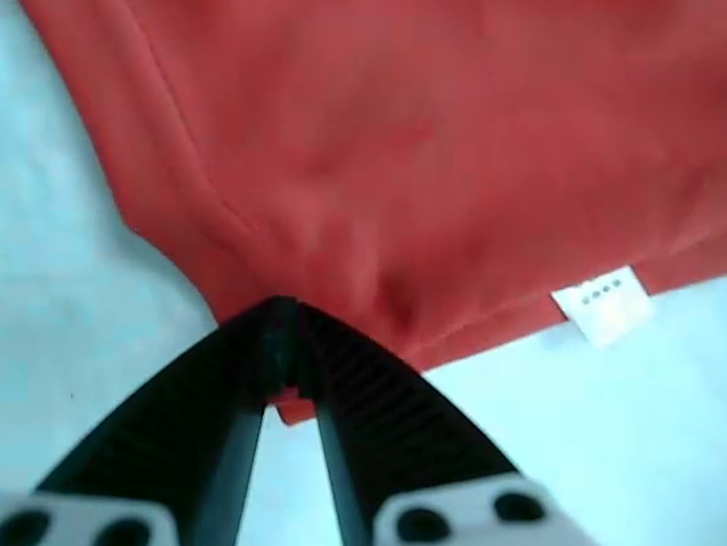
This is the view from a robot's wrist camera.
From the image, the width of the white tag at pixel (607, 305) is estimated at 16 mm.
